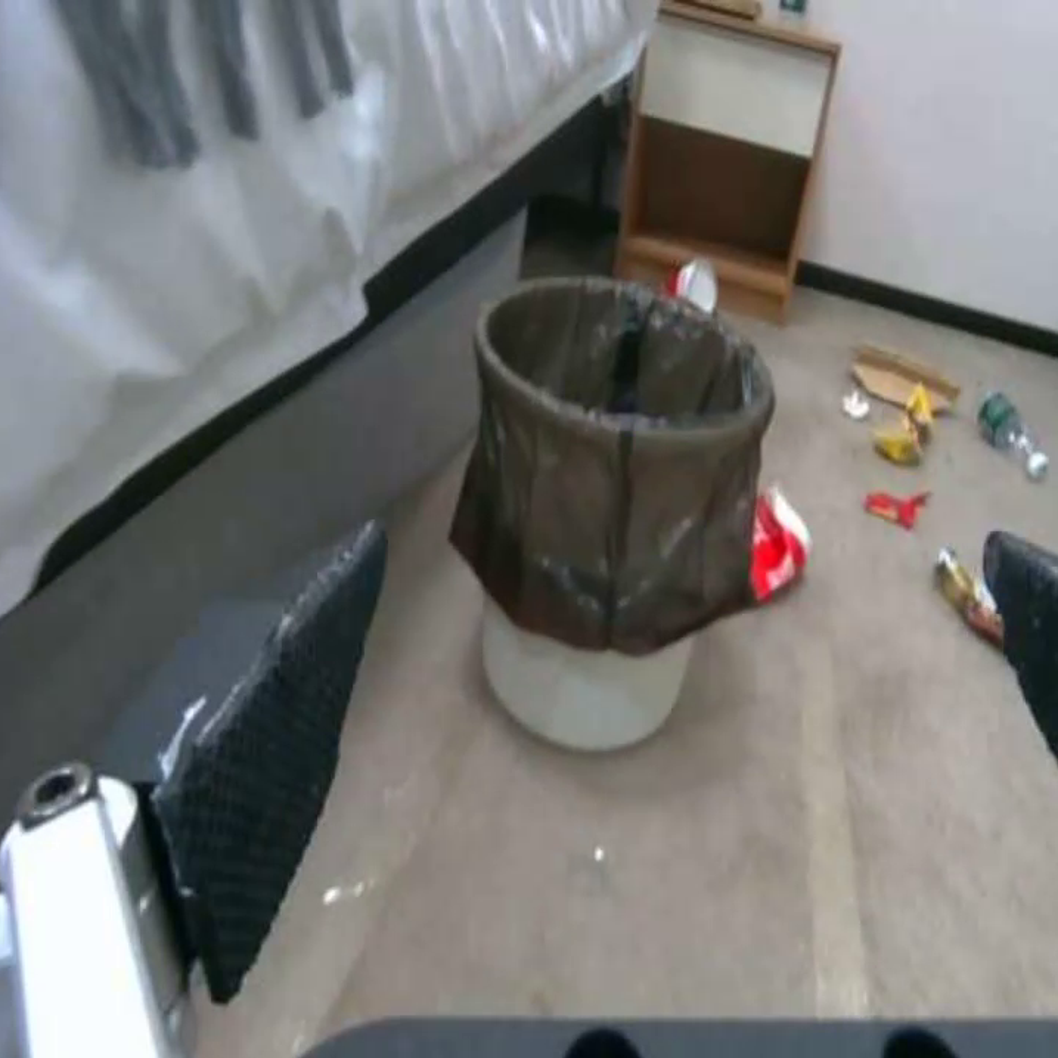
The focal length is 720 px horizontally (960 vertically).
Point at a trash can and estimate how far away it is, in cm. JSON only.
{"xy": [602, 521], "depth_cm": 52.6}
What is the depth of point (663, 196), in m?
1.679
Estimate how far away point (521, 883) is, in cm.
54.4
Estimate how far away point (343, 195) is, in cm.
50.4
